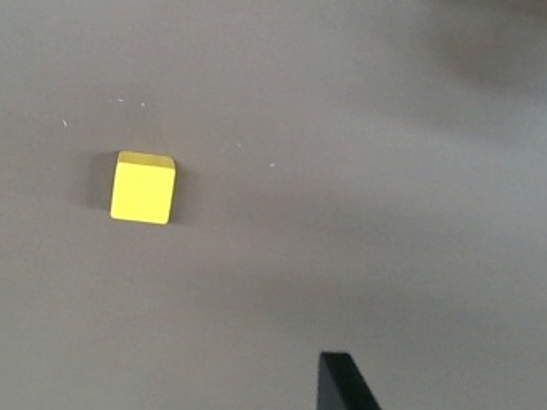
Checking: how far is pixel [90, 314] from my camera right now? 59.5 cm
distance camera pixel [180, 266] 59.7 cm
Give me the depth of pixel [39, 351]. 59.7 cm
